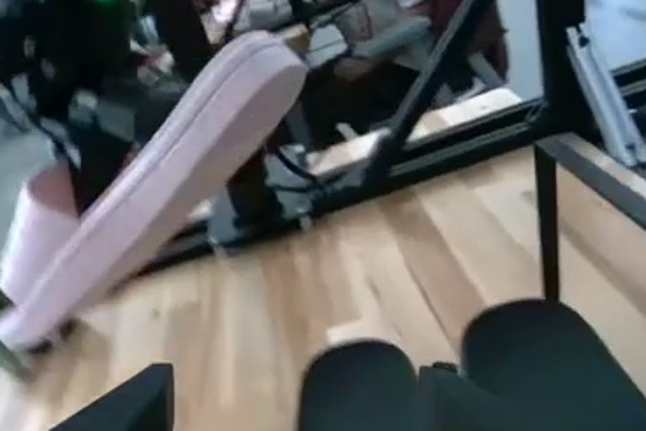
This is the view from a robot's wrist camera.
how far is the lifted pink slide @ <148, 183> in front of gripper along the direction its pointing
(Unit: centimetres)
About 16.6 centimetres

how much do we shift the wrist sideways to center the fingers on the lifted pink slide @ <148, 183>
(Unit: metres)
0.059 metres left

